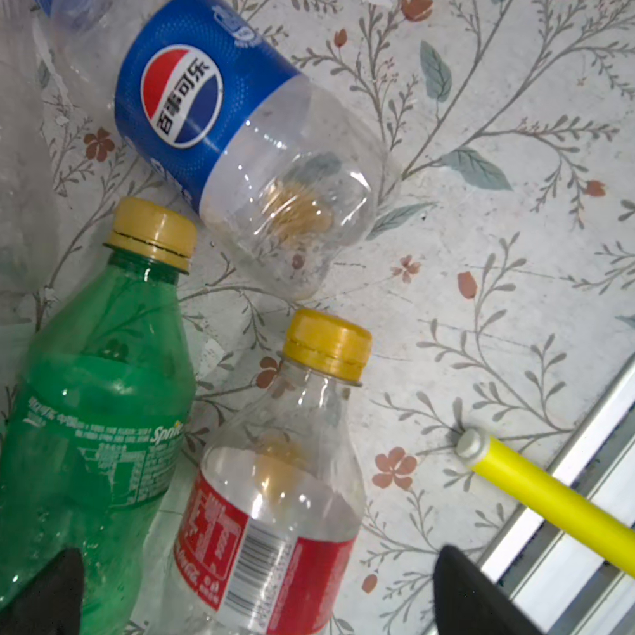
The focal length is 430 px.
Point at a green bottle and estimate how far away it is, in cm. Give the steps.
Location: (92, 446)
Endpoints: (14, 406), (179, 451)
Span in pixels = √((179 − 14)² + (451 − 406)²) = 171 px
True span ≈ 5.6 cm
Depth = focal length × true span / span in pixels = 430 × 5.6 / 171 = 14.1 cm
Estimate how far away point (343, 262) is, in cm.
18.4
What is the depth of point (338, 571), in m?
0.145
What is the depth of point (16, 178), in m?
0.149
